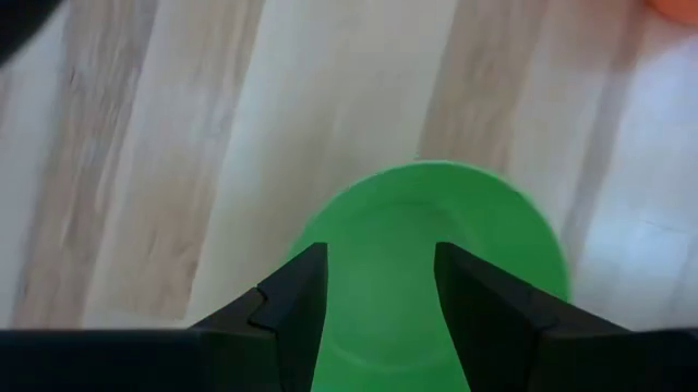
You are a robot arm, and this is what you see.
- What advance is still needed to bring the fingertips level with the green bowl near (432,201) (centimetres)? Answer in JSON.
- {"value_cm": 6.2}
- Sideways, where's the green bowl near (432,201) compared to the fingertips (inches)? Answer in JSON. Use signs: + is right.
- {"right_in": 1.1}
